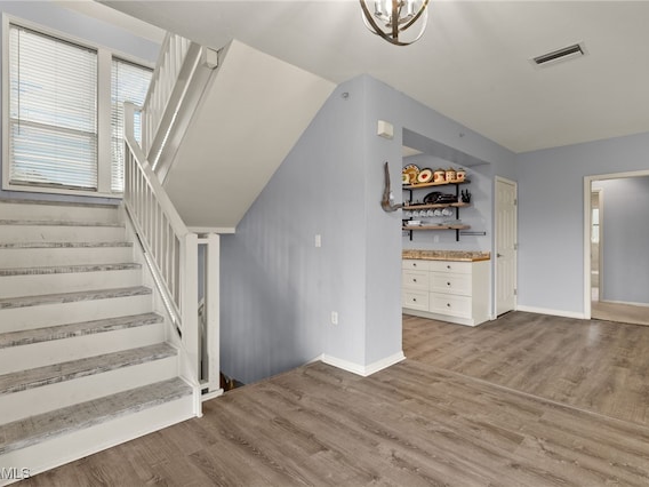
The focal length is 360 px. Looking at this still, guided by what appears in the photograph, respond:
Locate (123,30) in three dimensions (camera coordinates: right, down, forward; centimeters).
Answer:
(-269, -286, 478)

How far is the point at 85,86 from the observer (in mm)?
4507

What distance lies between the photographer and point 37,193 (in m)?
4.16

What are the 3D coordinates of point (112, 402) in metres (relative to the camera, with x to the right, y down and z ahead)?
(-1.23, 0.92, 2.06)

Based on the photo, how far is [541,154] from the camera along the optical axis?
5.63m

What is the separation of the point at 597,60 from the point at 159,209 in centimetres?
359

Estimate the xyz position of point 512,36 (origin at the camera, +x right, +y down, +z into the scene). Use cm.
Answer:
(129, -142, 250)

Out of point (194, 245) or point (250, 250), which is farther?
point (250, 250)

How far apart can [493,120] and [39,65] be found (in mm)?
5362

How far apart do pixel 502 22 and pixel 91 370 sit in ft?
10.9

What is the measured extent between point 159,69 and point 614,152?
19.0 feet

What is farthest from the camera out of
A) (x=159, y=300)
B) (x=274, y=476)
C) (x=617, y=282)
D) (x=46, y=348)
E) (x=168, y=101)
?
(x=617, y=282)

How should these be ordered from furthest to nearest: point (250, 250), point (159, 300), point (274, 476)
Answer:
point (250, 250) > point (159, 300) > point (274, 476)

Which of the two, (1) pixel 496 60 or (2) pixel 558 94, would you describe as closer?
(1) pixel 496 60

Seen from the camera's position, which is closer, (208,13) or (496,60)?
(208,13)

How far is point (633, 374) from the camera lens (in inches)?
123

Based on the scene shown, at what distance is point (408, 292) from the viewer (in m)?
5.37

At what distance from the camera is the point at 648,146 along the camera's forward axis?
478 cm

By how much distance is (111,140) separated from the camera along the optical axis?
470 centimetres

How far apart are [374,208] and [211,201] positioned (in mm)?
1821

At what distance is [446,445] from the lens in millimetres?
2016

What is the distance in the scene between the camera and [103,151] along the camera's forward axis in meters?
4.63

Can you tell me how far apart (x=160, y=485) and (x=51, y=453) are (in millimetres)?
604
